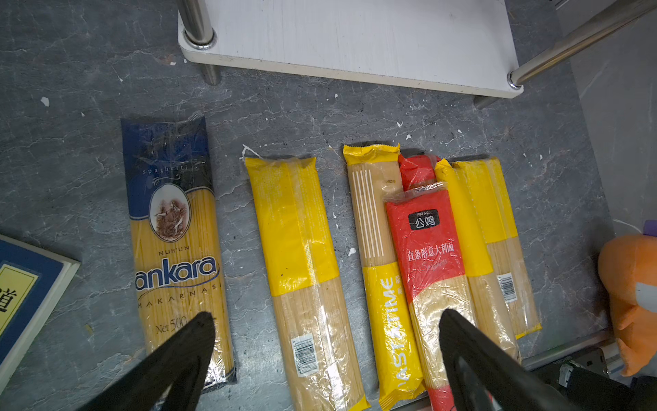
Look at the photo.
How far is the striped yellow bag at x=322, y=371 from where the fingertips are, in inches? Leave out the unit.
8.2
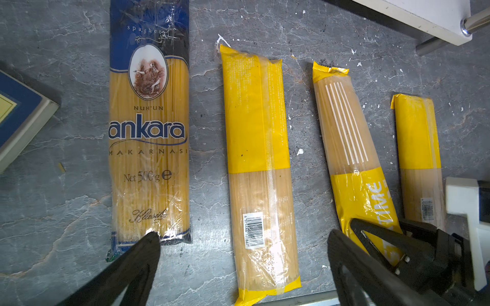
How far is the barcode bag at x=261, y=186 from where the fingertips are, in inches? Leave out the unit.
4.7
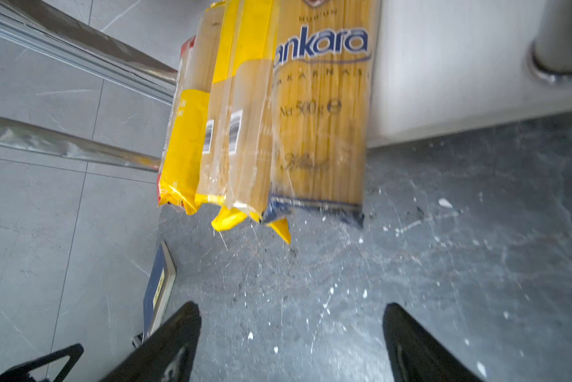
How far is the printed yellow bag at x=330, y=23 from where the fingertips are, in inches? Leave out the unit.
6.7
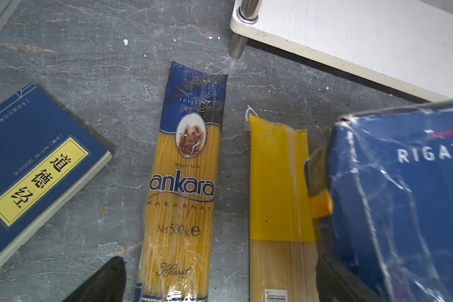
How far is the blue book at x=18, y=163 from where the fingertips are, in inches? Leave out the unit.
9.8
